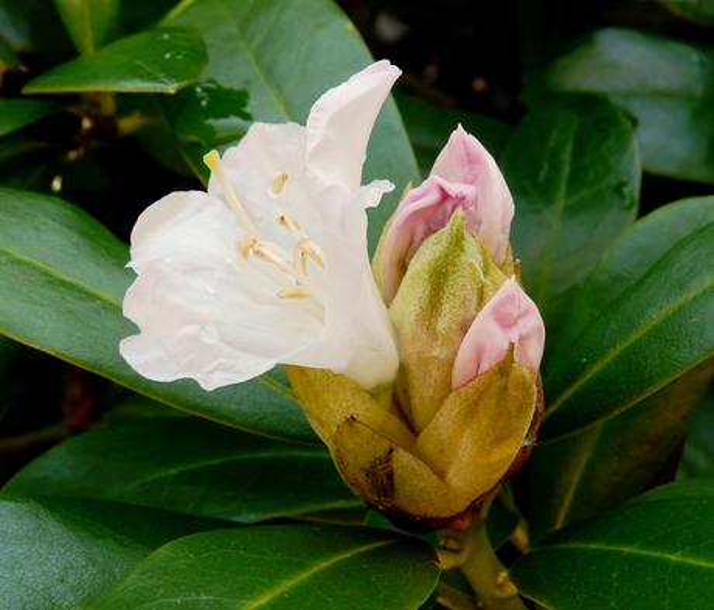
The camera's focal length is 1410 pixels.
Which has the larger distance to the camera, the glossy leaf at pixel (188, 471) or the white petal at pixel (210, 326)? The glossy leaf
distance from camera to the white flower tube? 20.9 cm
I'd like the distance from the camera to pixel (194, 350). 19.6 cm
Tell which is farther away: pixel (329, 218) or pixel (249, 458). Pixel (249, 458)
